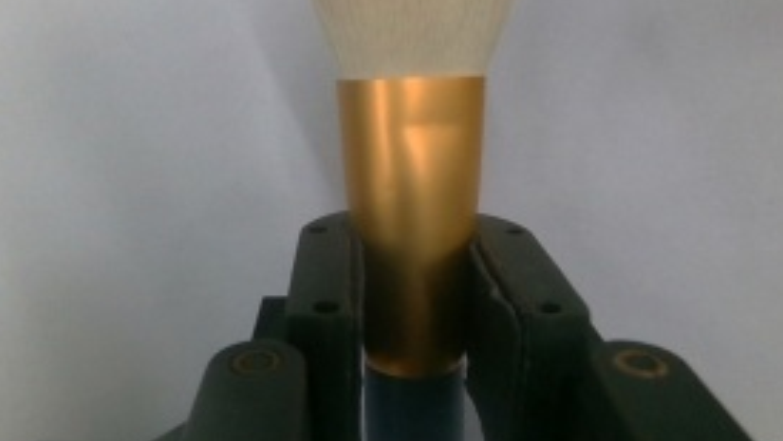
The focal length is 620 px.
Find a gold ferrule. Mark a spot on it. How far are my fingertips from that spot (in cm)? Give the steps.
Where the fingertips would meet: at (403, 262), depth ≈ 11.2 cm
Gold ferrule: at (408, 118), depth ≈ 7.4 cm
Ahead = object depth - fingertip depth = 7.4 - 11.2 = -3.8 cm
Right of the fingertips ≈ -0.2 cm
Down from the fingertips ≈ -2.0 cm
Straight-line distance = √(ahead² + right² + down²) = √((-3.8)² + (-0.2)² + (-2.0)²) = 4.3 cm
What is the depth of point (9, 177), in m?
0.13
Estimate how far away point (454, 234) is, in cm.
8.2
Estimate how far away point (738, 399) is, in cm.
13.2
